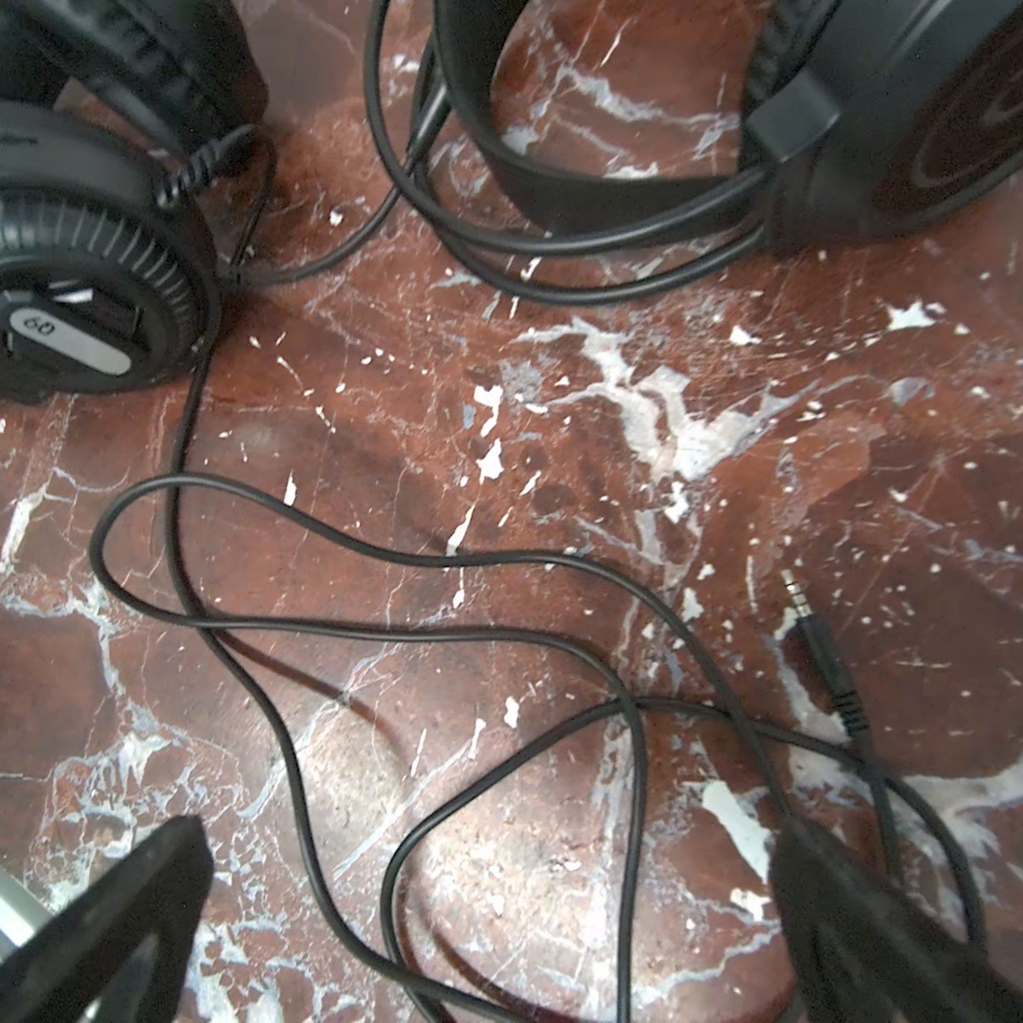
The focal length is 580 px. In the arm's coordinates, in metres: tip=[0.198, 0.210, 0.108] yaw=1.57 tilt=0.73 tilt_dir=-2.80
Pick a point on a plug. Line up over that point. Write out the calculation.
Plug: at (814, 634)
Spot straight below the gripper: (562, 747)
Error right in the image ≈ 0.076 m
Error up in the image ≈ 0.033 m
Image right, in the arm's axes = (cos(yaw), sin(yaw)) = (cos(1.57), sin(1.57)) = (0.001, 1.000)
Image up, in the arm's axes = (-sin(yaw), cos(yaw)) = (-1.000, 0.001)
Move = error right × image right + error up × image up = 0.076 × (0.001, 1.000) + 0.033 × (-1.000, 0.001) = (-0.033, 0.076) m
New position = tip + move = (0.198, 0.210) + (-0.033, 0.076) = (0.165, 0.286) m
Length of the move = √((-0.033)² + 0.076²) = 0.083 m
Already lined up (within 0.02 m)? 0.083 ≥ 0.02, so no
